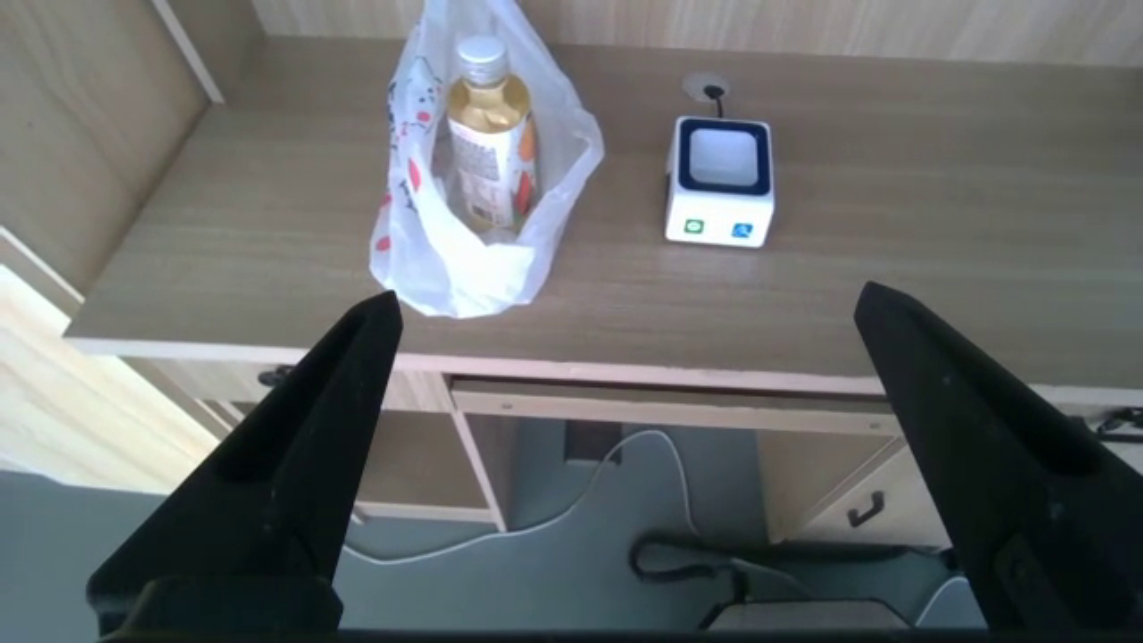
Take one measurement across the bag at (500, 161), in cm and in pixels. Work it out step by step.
True span ≈ 16.5 cm
Endpoints: (391, 148), (590, 172)
Span in pixels = √((590 - 391)² + (172 - 148)²) = 200 px
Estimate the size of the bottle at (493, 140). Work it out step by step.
True span ≈ 17.0 cm
Endpoints: (478, 35), (507, 228)
Span in pixels = √((507 - 478)² + (228 - 35)²) = 195 px
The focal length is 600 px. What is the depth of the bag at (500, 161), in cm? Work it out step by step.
Distance = focal length × true span / span in pixels = 600 × 16.5 / 200 = 49.5 cm
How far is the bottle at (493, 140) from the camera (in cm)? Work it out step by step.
Distance = focal length × true span / span in pixels = 600 × 17.0 / 195 = 52.3 cm
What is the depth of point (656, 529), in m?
1.13
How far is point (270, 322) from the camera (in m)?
0.53
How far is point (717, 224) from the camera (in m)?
0.56
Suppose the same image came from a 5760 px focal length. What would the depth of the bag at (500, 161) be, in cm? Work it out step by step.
Distance = focal length × true span / span in pixels = 5760 × 16.5 / 200 = 475.2 cm
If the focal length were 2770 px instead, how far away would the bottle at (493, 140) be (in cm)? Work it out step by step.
Distance = focal length × true span / span in pixels = 2770 × 17.0 / 195 = 241.5 cm
